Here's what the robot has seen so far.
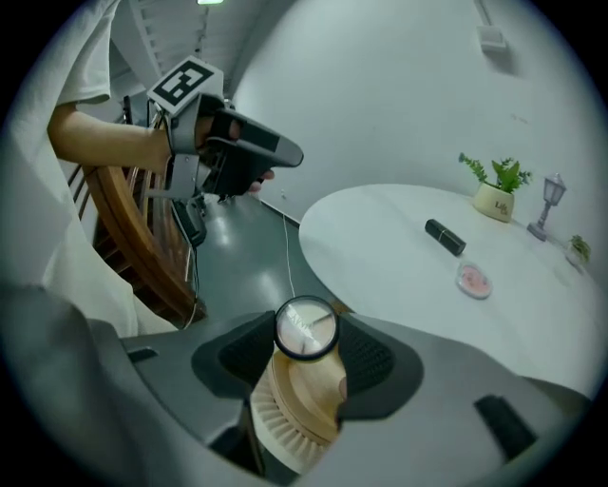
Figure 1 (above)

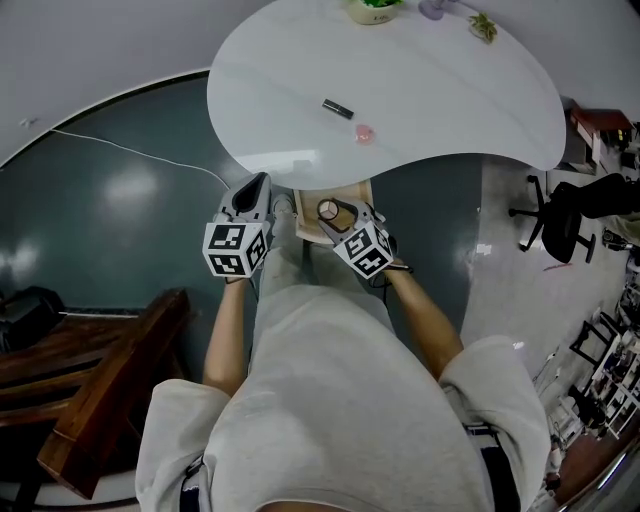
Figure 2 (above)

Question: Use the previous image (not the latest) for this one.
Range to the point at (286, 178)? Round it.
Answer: 148 centimetres.

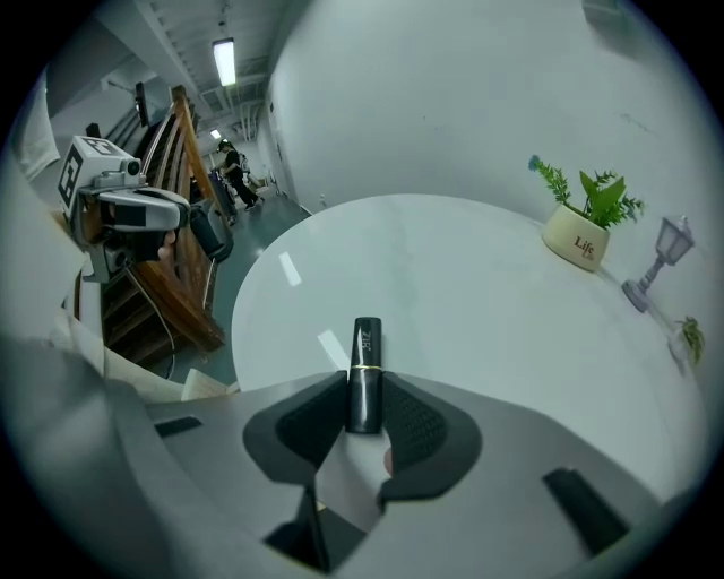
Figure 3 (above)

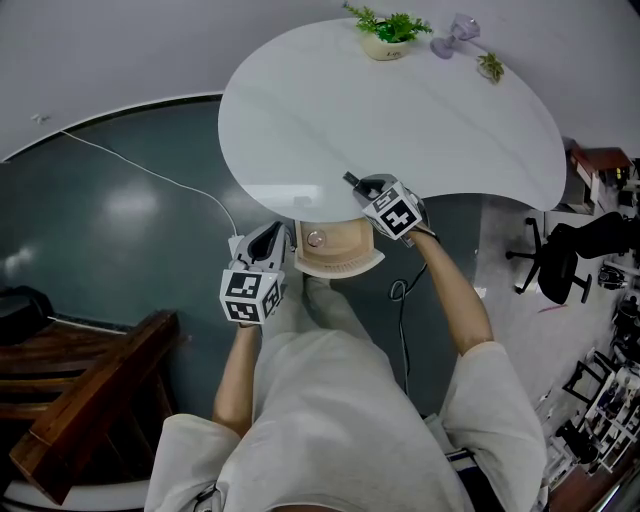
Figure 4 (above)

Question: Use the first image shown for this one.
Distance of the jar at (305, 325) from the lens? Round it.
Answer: 10 centimetres.

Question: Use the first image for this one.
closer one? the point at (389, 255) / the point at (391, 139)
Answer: The point at (389, 255).

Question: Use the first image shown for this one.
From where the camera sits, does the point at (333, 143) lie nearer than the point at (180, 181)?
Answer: Nope.

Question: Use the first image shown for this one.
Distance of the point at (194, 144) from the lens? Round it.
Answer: 10 centimetres.

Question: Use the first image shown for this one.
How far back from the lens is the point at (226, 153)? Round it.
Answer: 14 centimetres.

